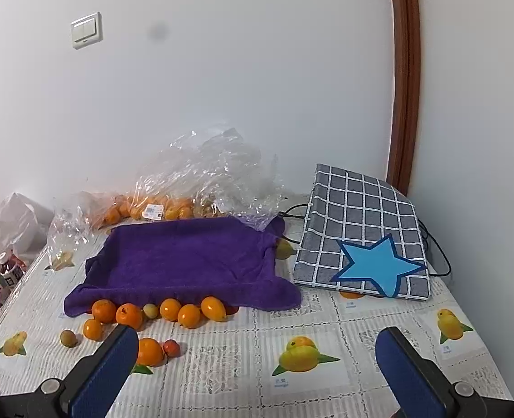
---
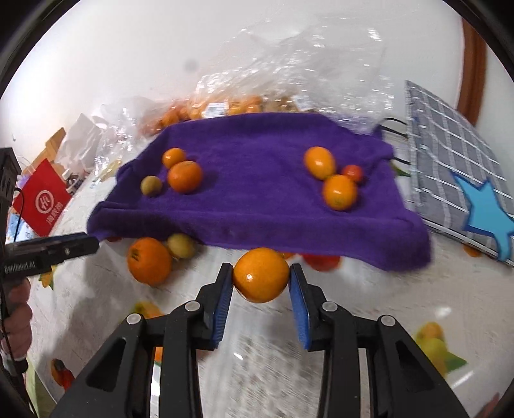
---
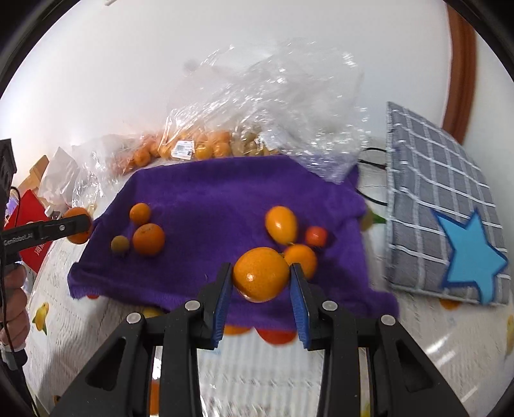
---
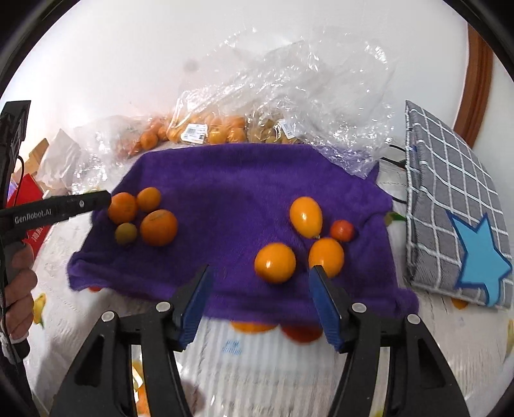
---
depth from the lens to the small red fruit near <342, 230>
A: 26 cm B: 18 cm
B

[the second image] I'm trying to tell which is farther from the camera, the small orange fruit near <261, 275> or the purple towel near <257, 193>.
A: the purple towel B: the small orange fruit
A

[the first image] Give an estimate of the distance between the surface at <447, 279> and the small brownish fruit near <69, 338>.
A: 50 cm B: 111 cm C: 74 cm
C

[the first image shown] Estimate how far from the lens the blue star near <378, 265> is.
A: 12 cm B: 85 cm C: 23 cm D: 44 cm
D

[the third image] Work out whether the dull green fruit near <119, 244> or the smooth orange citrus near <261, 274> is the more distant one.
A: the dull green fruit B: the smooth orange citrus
A

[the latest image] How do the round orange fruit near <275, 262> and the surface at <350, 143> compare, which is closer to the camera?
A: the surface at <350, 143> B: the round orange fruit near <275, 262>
B

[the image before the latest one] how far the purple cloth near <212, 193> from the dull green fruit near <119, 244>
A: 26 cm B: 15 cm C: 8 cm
B

